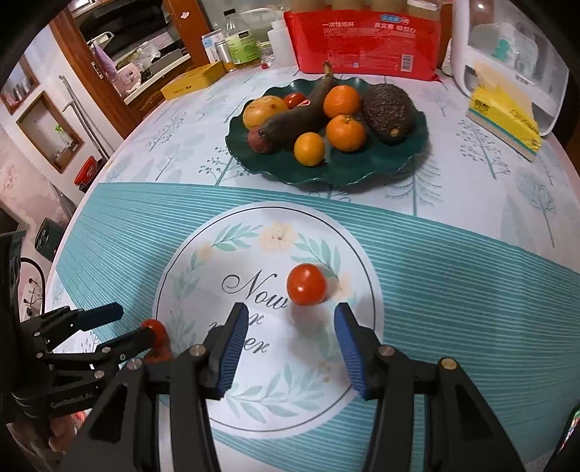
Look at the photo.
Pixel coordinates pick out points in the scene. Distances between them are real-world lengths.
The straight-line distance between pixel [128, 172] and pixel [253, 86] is thirty centimetres.
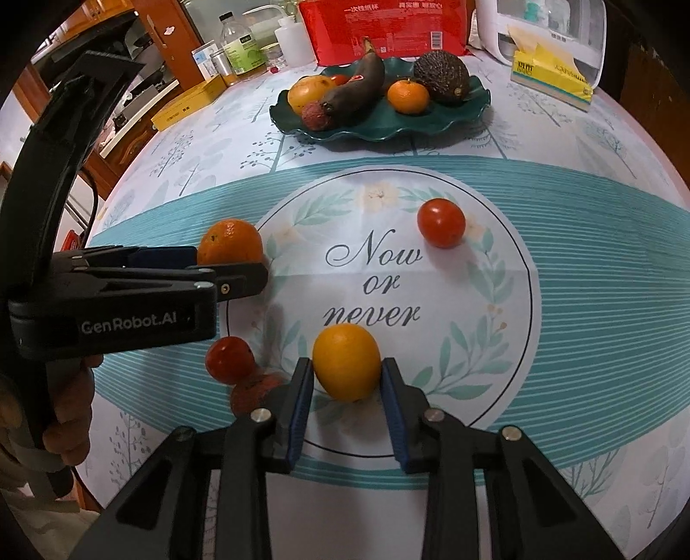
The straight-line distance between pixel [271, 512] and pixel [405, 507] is seven centimetres.
